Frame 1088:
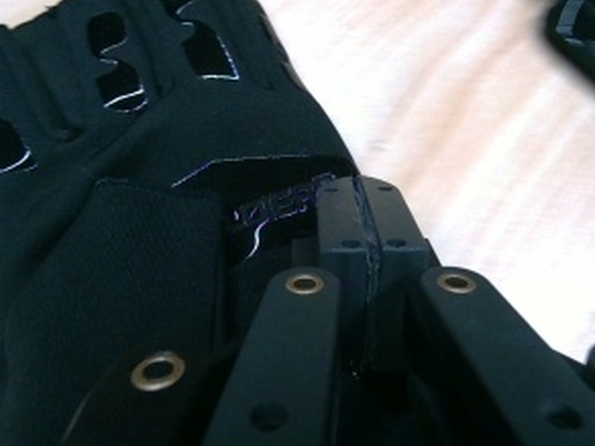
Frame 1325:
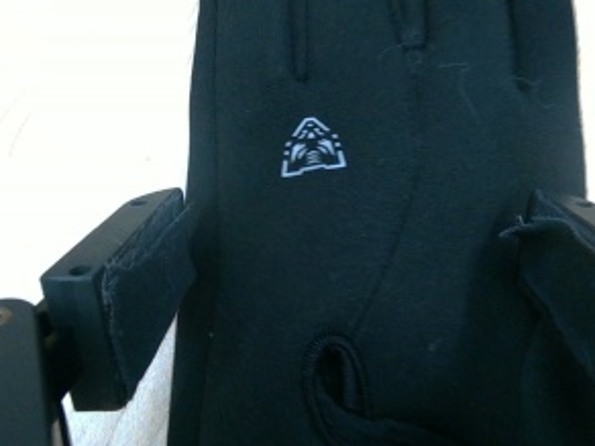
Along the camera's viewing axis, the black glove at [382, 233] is 104 mm out.
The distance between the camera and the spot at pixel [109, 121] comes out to 133 mm.
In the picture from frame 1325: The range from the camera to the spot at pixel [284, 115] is 118 mm.
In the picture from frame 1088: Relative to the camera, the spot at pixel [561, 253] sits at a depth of 122 mm.
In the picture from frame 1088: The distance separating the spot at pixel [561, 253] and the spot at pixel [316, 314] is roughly 90 mm.
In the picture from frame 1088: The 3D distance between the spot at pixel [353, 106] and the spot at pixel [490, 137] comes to 44 mm.
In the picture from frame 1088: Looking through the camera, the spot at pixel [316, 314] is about 68 mm away.
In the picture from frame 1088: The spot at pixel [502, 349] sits 59 mm from the camera.
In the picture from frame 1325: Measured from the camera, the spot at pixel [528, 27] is 133 mm away.
